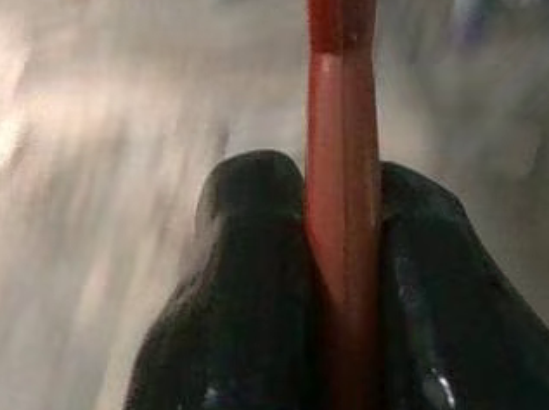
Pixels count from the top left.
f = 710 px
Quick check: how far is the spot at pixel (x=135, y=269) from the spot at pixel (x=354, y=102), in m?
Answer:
0.998m
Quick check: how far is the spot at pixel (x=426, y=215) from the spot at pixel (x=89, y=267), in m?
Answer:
1.026m
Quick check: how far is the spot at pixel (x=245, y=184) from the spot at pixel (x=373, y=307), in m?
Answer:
0.022m
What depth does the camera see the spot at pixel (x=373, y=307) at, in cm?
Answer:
6.9cm
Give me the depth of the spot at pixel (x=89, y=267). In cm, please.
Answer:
105.2cm
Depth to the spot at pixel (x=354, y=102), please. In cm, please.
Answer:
7.5cm
